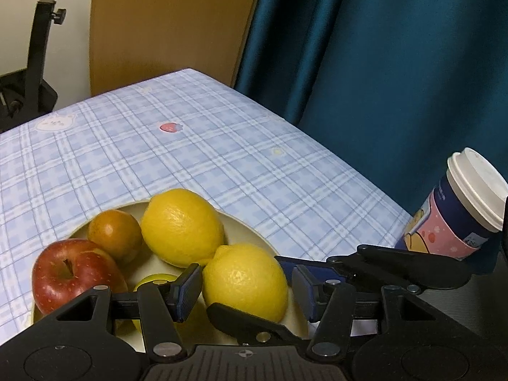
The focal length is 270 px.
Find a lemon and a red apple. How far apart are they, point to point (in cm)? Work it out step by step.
Lemon: pixel (182, 228), depth ≈ 17.4 cm
Red apple: pixel (68, 267), depth ≈ 12.4 cm
Offset in the image plane ≈ 6.1 cm
Depth offset = 17.4 - 12.4 = 5.0 cm
Distance = sqrt(offset in the image plane^2 + depth offset^2) = sqrt(6.1^2 + 5.0^2) = 7.9 cm
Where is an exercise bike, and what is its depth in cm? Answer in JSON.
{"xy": [34, 95], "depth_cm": 65.4}
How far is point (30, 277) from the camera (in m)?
0.163
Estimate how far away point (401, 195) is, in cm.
38.4
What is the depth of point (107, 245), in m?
0.163
